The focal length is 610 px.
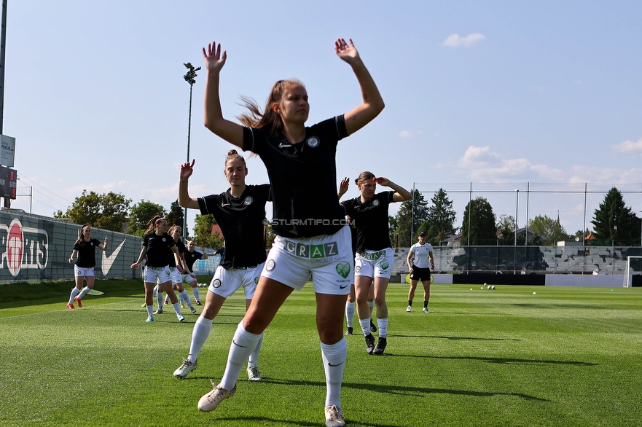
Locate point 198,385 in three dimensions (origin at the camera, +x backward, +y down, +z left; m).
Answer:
(-5.17, 1.47, 1.05)

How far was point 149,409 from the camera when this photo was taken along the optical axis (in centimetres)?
425

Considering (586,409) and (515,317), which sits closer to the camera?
(586,409)

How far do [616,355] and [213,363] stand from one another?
5.08 meters

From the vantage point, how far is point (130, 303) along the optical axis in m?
17.7

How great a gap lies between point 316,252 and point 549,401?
247cm

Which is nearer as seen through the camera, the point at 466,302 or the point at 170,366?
the point at 170,366

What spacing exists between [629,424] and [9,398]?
4468 mm

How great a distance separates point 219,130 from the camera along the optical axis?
12.2 ft

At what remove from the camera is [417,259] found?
16.9 m

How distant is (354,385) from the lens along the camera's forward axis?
533cm

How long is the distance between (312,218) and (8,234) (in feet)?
66.0

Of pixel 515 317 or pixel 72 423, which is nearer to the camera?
pixel 72 423

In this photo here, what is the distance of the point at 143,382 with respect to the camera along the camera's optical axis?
5.25 m

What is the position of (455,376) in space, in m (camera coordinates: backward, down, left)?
(-6.02, 1.61, -1.33)

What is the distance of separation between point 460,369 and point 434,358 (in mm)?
914

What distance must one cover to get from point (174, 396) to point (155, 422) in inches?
32.4

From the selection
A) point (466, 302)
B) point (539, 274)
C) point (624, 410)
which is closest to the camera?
point (624, 410)

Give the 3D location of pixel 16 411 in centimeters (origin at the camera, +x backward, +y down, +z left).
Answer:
(-415, 136, 210)

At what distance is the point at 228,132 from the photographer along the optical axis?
3.74 meters

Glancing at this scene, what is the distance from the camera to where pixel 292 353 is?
7424mm

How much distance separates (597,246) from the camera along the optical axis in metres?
48.1

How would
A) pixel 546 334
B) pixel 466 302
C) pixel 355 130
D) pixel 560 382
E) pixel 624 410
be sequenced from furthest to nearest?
pixel 466 302 > pixel 546 334 > pixel 560 382 > pixel 624 410 > pixel 355 130
